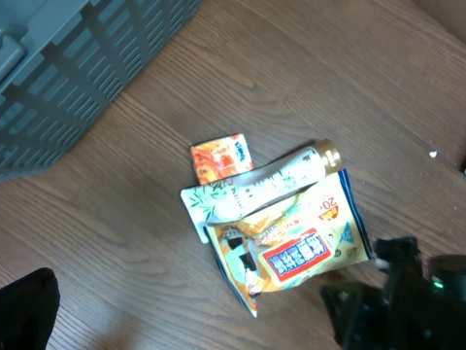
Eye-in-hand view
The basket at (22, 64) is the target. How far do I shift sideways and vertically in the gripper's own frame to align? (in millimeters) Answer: left: 121 mm; up: 49 mm
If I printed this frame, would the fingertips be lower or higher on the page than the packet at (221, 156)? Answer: lower
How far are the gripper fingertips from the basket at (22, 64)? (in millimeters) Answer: around 186 mm
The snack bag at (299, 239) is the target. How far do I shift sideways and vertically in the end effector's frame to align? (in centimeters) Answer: right: 10.6 cm; down: 18.8 cm
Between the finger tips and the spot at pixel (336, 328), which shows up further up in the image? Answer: the finger tips
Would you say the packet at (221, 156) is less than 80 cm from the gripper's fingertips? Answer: yes
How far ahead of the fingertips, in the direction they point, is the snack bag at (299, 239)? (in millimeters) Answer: around 269 mm
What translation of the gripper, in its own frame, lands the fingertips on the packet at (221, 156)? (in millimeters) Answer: right: 2 mm; down: 87 mm; forward: 315 mm
